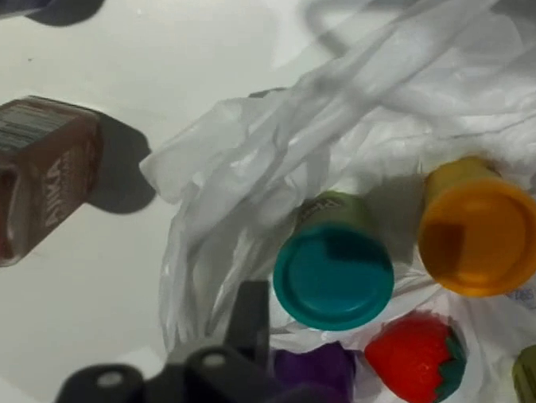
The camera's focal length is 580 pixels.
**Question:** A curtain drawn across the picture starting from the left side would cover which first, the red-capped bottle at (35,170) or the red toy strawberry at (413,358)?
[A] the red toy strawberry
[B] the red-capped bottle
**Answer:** [B] the red-capped bottle

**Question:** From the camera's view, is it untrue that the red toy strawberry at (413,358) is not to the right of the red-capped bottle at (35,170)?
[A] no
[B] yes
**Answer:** [B] yes

